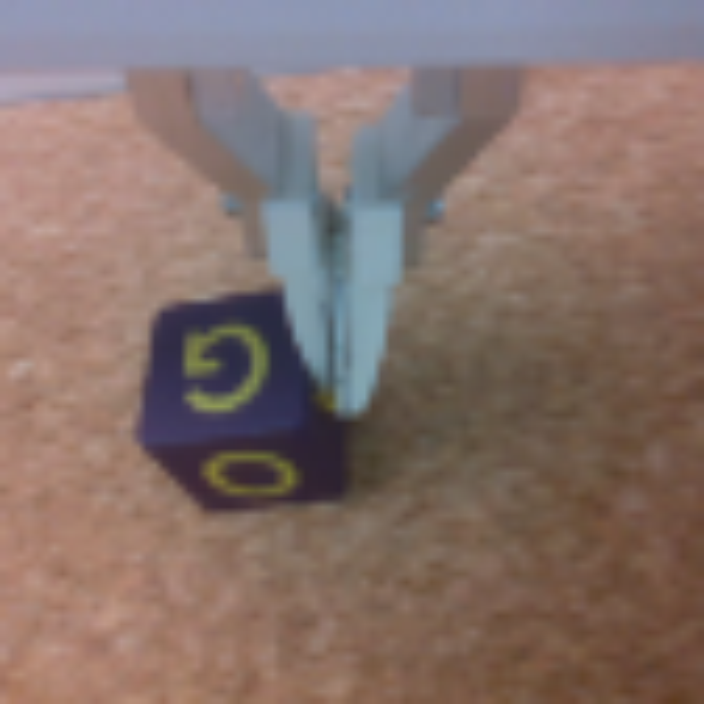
distance from camera to the point at <431, 590>?
A. 0.184 m B. 0.098 m C. 0.343 m
Answer:
A
Give the 3D distance separating the point at <247, 548> and the point at <431, 590>.
A. 0.071 m B. 0.042 m
Answer:
B
the camera and the point at <54, 406> less than 0.5 m apart?
A. Yes B. No
Answer:
A
